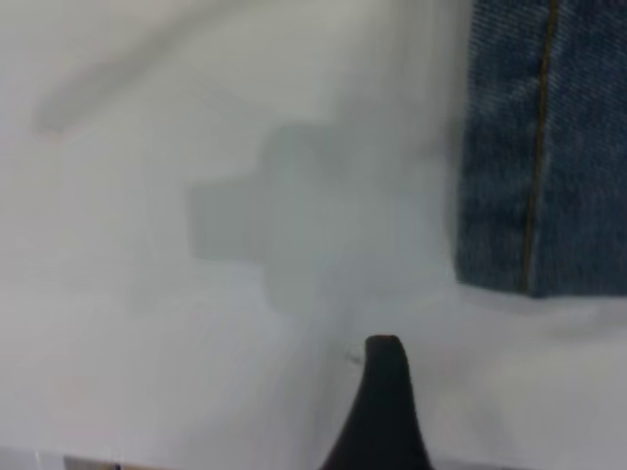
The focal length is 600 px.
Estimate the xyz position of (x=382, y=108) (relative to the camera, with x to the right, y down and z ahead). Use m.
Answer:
(0.016, -0.035, 0.156)

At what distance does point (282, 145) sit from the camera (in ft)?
0.525

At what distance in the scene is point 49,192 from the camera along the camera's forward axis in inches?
6.56

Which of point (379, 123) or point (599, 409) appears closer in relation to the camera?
point (379, 123)

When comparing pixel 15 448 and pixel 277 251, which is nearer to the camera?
pixel 277 251

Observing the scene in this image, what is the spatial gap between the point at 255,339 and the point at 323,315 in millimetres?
23

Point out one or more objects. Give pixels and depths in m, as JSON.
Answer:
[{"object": "denim hem", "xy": [539, 147], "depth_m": 0.157}]

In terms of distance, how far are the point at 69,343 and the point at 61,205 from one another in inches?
1.81

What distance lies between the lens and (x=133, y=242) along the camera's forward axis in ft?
0.565

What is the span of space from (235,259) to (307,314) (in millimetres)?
28

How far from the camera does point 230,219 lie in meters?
0.169

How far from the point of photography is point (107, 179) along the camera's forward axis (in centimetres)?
16.5

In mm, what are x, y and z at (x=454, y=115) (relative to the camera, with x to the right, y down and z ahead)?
(35, -33, 156)

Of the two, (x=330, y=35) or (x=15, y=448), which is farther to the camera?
(x=15, y=448)

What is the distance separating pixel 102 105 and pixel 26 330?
76 millimetres

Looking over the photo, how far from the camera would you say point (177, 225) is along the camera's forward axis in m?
0.170

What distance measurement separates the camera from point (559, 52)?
5.81 inches

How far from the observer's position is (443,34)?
148 millimetres
